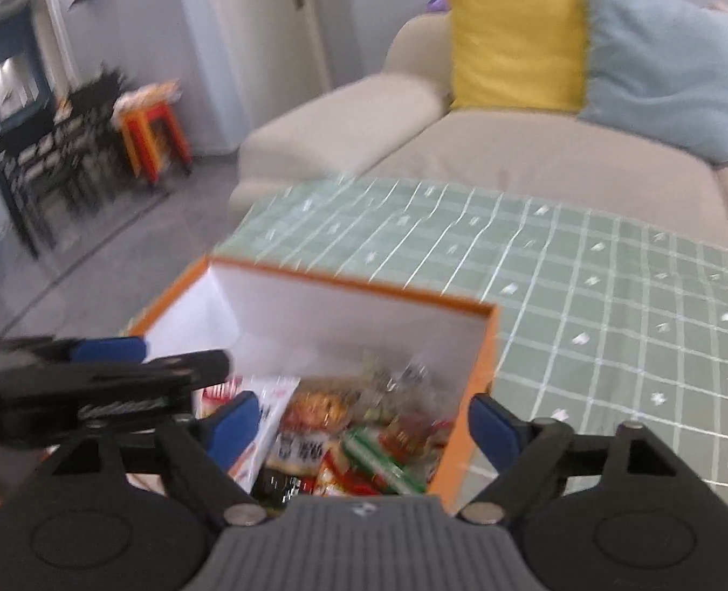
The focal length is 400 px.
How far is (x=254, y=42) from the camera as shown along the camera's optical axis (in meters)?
2.053

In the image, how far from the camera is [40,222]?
2137 mm

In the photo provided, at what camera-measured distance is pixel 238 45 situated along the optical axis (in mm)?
1951

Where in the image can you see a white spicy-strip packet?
[269,425]

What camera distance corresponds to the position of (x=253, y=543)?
47 mm

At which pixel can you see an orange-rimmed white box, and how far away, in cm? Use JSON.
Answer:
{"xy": [361, 285], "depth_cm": 31.4}

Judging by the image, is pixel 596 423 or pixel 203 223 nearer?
pixel 596 423

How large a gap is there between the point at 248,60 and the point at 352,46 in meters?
0.732

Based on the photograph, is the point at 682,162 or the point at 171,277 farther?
the point at 171,277

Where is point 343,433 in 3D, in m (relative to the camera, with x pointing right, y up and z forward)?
(-0.015, -0.104, 0.292)

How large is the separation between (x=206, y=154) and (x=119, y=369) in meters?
2.498

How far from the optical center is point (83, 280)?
1598 millimetres

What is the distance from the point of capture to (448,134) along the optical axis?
0.817m

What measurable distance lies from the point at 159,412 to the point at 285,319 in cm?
26.3

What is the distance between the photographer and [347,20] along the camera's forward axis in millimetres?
2244

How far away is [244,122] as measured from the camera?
7.151ft

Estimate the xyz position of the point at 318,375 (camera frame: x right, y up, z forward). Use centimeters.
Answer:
(-4.4, -7.6, 38.1)

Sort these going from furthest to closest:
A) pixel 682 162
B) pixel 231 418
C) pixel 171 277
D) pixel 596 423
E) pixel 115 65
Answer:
pixel 115 65 → pixel 171 277 → pixel 682 162 → pixel 596 423 → pixel 231 418

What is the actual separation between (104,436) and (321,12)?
300.9cm
